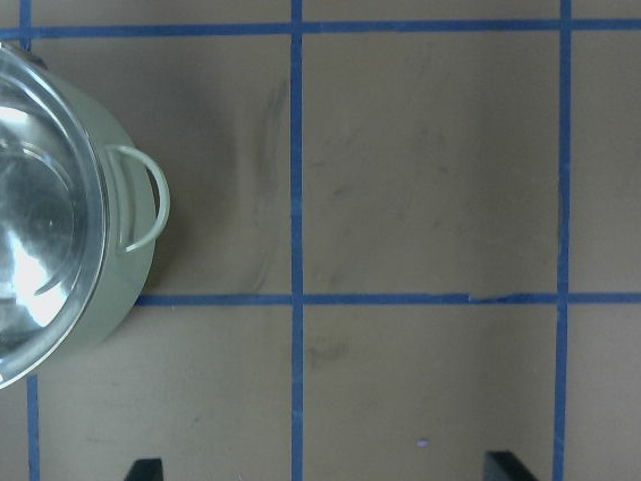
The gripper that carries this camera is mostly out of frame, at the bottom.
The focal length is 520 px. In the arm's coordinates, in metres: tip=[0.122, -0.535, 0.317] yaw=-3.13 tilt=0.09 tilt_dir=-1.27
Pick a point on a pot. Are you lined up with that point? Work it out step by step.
Pot: pixel (125, 289)
Spot straight below the gripper: (305, 335)
Gap right in the image: about -0.134 m
Gap up in the image: about 0.047 m
Image right, in the arm's axes = (cos(yaw), sin(yaw)) = (cos(-3.13), sin(-3.13)) = (-1.000, -0.012)
Image up, in the arm's axes = (-sin(yaw), cos(yaw)) = (0.012, -1.000)
Move = gap right * image right + gap up * image up = -0.134 * (-1.000, -0.012) + 0.047 * (0.012, -1.000) = (0.135, -0.045) m
New position = tip + move = (0.122, -0.535) + (0.135, -0.045) = (0.257, -0.580) m
Distance to move = sqrt(0.135^2 + (-0.045)^2) = 0.142 m
Lined up (within 0.02 m)? 0.142 >= 0.02, so no
